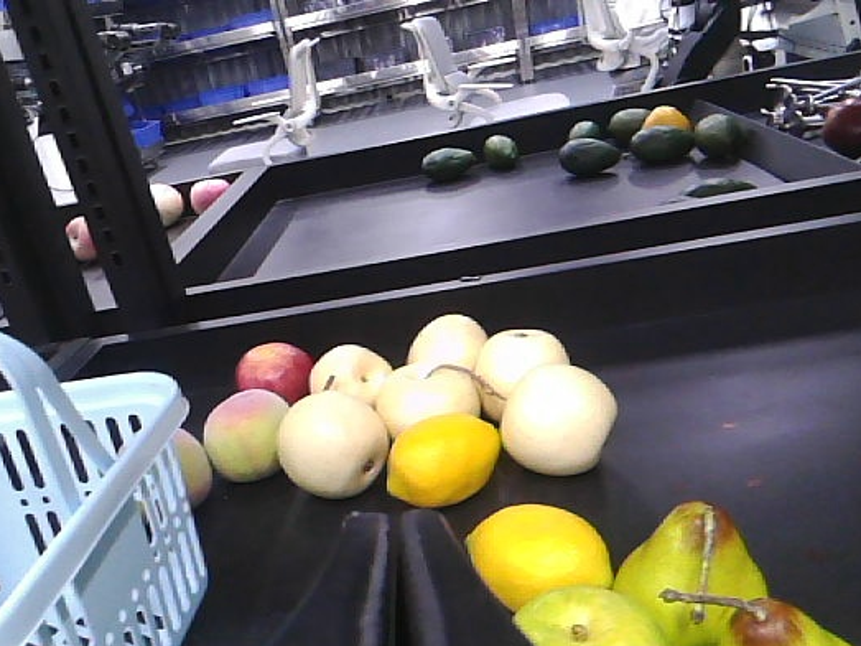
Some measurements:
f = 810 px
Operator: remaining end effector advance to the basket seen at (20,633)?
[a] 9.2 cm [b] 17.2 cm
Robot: [b] 17.2 cm
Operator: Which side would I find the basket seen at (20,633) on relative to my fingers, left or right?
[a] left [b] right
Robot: [a] left
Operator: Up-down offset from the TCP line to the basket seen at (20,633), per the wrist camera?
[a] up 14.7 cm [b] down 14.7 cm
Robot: [b] down 14.7 cm
